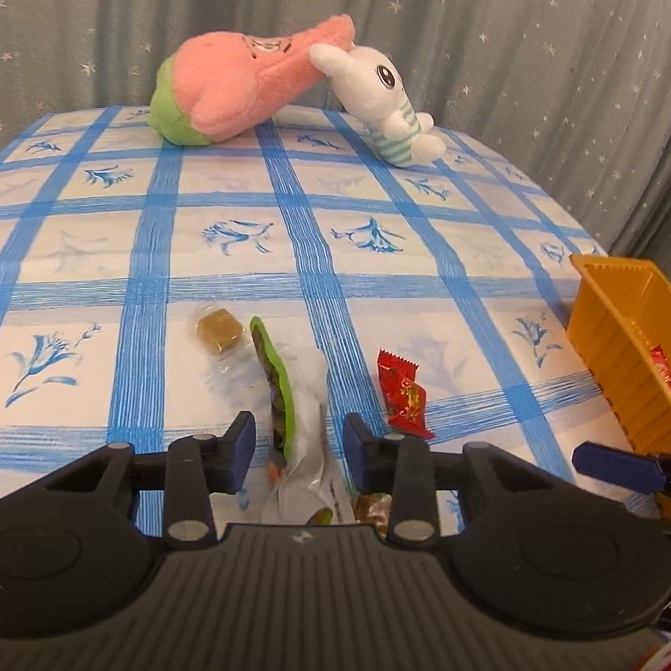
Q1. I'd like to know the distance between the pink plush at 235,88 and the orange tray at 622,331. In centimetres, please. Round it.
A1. 38 centimetres

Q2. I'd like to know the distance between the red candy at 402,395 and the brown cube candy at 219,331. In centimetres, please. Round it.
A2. 10 centimetres

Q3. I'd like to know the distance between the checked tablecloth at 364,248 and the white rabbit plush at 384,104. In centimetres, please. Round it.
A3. 18 centimetres

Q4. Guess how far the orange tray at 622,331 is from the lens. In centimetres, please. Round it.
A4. The camera is 21 centimetres from the orange tray at 622,331.

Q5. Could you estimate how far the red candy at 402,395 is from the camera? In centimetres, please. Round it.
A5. Around 19 centimetres.

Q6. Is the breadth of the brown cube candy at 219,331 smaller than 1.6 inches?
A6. Yes.

